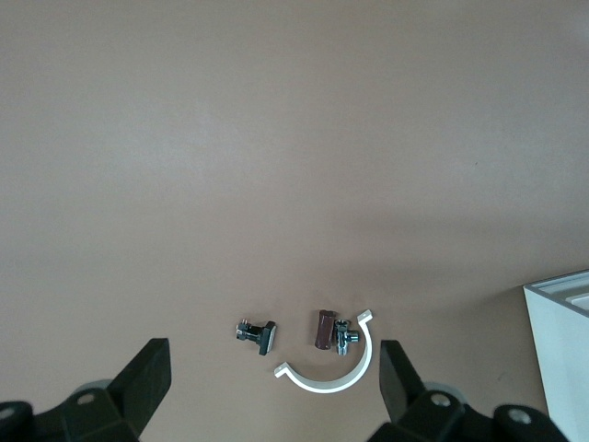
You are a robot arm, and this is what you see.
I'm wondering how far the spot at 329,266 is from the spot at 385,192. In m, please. Roughly 0.157 m in a straight line.
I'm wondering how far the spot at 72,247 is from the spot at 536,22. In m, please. Roughly 0.854 m in a straight line.
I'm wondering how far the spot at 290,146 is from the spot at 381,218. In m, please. Roughly 0.195 m in a straight line.
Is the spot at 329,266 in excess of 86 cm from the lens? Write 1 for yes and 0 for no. 0
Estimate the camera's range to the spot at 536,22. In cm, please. Approximately 56.3 cm.
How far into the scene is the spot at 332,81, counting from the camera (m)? Looks like 0.578 m.
